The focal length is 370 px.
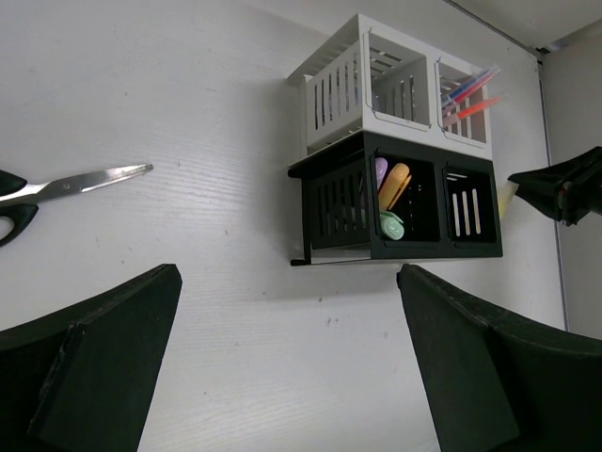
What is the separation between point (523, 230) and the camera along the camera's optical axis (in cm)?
66.7

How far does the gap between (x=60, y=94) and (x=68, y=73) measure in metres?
0.020

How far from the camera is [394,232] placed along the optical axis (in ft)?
0.995

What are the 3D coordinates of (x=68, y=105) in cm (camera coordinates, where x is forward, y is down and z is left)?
(30.7, -10.6, 19.9)

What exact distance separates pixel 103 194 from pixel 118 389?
25.6cm

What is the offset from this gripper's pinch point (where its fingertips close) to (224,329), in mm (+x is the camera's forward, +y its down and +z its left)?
(206, 78, 71)

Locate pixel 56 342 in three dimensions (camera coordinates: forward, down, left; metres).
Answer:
(0.076, 0.023, 0.052)

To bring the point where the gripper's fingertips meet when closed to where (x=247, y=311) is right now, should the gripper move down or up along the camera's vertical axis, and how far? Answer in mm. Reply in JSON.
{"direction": "down", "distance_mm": 64}

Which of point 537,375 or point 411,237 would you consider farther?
point 411,237

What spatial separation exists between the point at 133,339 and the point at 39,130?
271 millimetres

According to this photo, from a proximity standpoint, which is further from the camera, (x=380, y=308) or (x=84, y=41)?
(x=380, y=308)

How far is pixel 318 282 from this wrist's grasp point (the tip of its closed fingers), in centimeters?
27.3

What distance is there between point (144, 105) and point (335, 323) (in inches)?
11.84

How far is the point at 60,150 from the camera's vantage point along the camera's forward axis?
0.985ft

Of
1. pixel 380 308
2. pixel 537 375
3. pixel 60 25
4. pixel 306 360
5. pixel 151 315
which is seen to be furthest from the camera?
pixel 380 308

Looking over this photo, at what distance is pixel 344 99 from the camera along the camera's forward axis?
1.131 ft

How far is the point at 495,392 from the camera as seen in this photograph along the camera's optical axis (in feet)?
0.253

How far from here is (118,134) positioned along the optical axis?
32.6 centimetres

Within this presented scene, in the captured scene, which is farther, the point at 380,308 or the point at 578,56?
the point at 578,56

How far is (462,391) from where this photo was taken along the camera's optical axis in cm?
9.3

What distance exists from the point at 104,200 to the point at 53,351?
0.891 feet

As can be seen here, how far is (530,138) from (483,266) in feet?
1.032

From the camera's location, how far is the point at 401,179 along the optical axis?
1.068 ft

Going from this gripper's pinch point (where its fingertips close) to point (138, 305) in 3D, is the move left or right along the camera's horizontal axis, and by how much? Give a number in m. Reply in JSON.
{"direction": "left", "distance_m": 0.045}

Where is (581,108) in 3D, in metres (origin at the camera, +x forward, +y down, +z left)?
(0.778, -0.261, -0.594)

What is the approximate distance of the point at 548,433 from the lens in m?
0.064

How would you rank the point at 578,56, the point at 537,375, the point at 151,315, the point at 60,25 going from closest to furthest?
the point at 537,375
the point at 151,315
the point at 60,25
the point at 578,56
